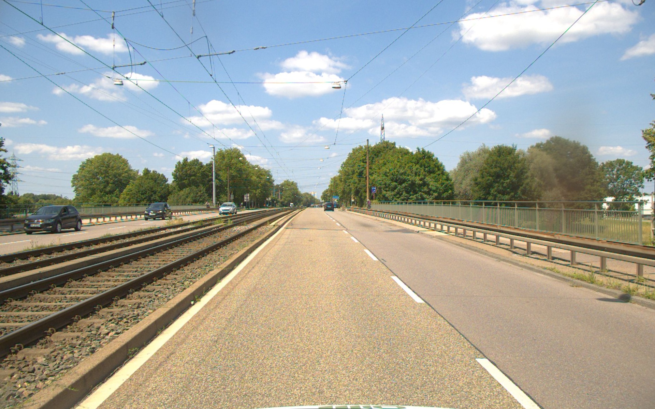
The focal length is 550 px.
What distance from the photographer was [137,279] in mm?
10477

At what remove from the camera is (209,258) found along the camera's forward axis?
14.2 metres

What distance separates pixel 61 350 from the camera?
5.35 metres

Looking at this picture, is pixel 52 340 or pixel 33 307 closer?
pixel 52 340

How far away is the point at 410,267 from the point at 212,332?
24.2ft

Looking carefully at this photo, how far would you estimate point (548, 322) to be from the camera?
283 inches

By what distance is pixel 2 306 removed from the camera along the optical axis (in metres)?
7.72

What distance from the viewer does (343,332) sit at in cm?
657

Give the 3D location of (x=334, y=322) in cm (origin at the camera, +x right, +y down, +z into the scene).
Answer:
(2, 147, 702)

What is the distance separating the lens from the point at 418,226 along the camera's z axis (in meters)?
30.9

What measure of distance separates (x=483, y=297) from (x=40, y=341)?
21.2ft

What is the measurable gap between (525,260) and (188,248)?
999 centimetres

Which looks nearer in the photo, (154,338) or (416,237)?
(154,338)

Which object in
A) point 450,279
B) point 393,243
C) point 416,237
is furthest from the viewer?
point 416,237

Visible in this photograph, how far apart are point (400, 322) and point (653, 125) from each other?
15.6 meters

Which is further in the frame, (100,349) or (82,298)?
(82,298)

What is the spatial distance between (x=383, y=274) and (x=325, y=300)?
3.31m

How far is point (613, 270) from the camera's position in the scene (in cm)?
1198

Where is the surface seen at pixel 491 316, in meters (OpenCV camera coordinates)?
(2.18, 1.50, 7.56)

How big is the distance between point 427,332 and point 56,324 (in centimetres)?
423

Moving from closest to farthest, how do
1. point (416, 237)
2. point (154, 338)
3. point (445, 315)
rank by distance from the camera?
point (154, 338) → point (445, 315) → point (416, 237)

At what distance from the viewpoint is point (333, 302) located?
8409 mm

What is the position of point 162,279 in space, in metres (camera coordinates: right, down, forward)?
(-3.19, 1.40, 10.33)
